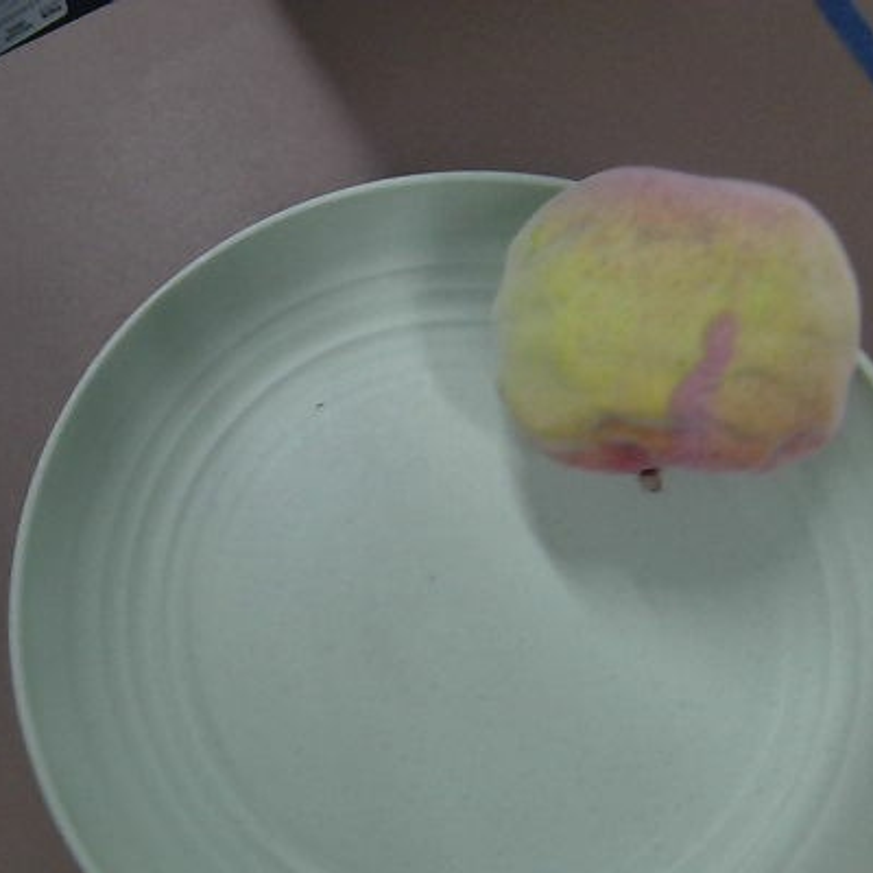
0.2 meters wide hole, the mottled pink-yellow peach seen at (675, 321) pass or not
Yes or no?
yes

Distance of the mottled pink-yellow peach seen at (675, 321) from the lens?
207 millimeters

